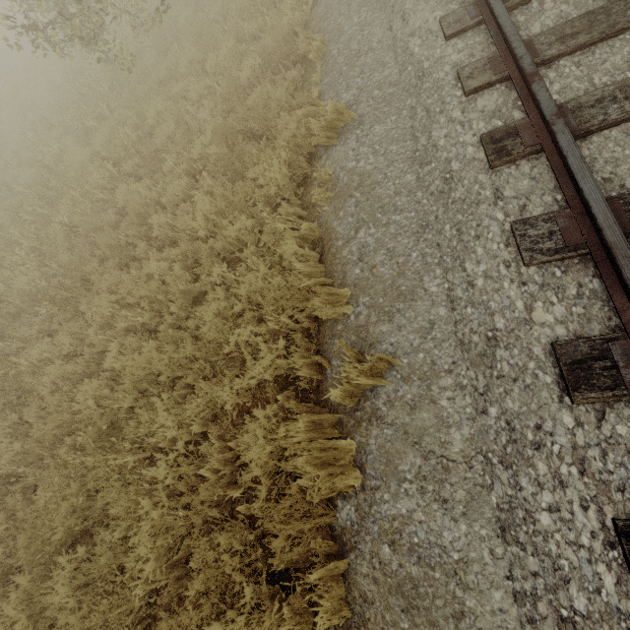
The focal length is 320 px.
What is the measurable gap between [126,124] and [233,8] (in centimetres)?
396

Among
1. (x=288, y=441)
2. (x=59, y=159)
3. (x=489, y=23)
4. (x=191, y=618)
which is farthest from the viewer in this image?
(x=59, y=159)

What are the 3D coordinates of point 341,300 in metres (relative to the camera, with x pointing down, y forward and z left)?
(-0.15, 3.26, -0.27)

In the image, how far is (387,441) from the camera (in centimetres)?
257

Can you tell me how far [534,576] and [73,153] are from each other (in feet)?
38.3

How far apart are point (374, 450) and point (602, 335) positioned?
5.88ft

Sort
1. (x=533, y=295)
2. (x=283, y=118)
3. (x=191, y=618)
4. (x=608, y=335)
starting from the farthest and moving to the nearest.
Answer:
1. (x=283, y=118)
2. (x=191, y=618)
3. (x=533, y=295)
4. (x=608, y=335)

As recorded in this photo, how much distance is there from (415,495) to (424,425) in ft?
1.65

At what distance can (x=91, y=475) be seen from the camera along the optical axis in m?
3.75

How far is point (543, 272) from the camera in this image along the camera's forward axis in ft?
7.80

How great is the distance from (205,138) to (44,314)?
14.9ft

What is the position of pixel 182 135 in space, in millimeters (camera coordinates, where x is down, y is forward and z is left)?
(-3366, 5902, 2481)

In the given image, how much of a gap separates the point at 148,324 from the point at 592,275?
5512mm

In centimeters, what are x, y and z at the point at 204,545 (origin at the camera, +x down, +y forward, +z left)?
(217, 296, 104)

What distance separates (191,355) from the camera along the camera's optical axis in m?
4.16

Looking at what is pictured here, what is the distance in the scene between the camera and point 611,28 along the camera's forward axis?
2.81m

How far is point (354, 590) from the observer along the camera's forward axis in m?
2.43

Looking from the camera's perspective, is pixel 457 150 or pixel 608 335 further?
pixel 457 150

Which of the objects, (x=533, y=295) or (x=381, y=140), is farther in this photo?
(x=381, y=140)

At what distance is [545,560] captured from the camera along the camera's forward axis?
187cm

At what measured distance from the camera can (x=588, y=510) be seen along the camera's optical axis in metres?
1.83

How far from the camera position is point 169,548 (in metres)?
3.60

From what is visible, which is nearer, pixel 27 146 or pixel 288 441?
pixel 288 441
